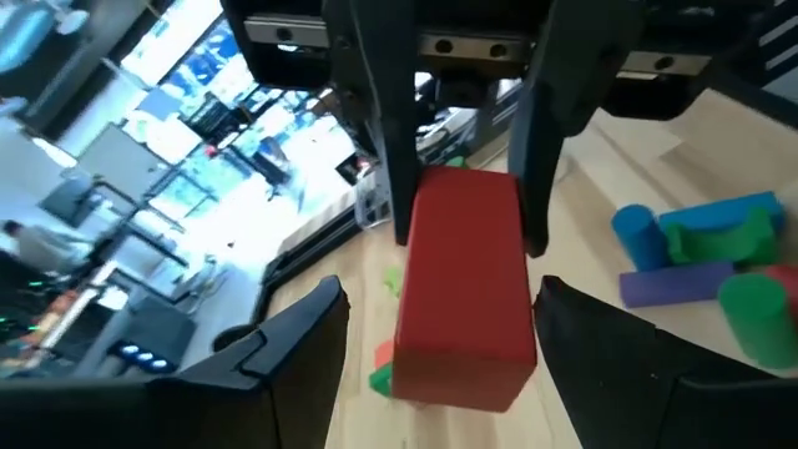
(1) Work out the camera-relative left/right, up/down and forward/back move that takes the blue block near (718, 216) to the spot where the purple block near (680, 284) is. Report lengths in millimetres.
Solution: left: 36mm; down: 50mm; back: 9mm
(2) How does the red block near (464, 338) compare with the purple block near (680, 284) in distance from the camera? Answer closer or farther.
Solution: closer
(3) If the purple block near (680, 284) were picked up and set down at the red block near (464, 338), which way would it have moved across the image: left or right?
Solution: left
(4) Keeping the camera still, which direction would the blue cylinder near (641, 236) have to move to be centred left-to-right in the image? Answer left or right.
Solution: left
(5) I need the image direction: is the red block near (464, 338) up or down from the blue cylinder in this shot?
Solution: down
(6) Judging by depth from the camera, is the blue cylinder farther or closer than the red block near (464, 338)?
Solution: farther
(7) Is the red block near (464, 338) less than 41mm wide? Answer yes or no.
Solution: yes
